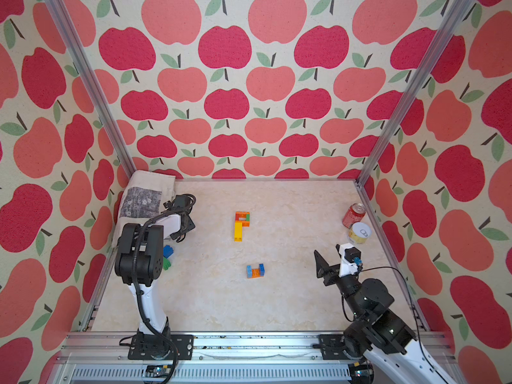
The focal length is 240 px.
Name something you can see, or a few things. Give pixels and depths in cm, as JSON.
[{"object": "yellow tin can", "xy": [358, 233], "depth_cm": 96.2}, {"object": "aluminium base rail", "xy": [217, 360], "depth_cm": 73.5}, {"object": "red soda can", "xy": [356, 213], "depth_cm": 96.5}]
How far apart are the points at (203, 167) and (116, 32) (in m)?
0.628
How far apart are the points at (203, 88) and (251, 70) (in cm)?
19.9
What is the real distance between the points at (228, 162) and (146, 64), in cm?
53.7
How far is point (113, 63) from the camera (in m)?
0.866
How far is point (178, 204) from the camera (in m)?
0.849
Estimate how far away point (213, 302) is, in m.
0.847
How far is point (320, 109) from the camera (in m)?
1.002
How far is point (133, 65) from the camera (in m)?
0.873
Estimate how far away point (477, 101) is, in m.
0.664
